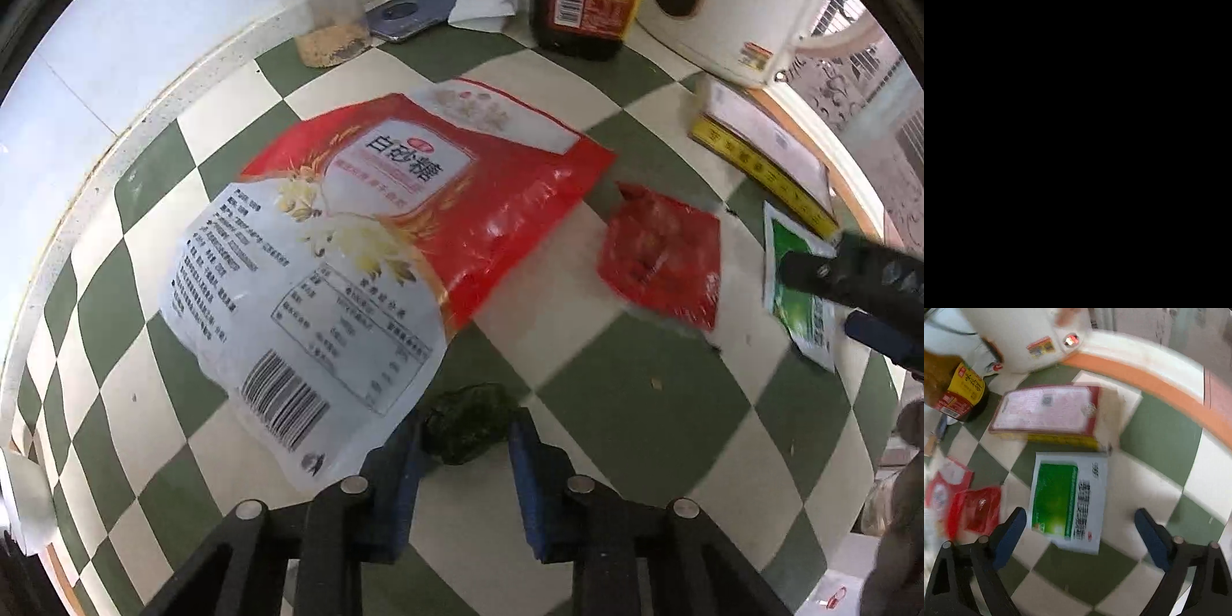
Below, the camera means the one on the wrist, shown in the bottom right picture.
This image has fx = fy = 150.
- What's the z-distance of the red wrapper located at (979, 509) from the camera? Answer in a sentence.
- The red wrapper located at (979, 509) has a depth from the camera of 14.3 cm.
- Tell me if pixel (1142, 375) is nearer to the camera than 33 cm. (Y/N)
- Y
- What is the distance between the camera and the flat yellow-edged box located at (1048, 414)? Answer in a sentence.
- The distance from the camera to the flat yellow-edged box located at (1048, 414) is 13.5 cm.
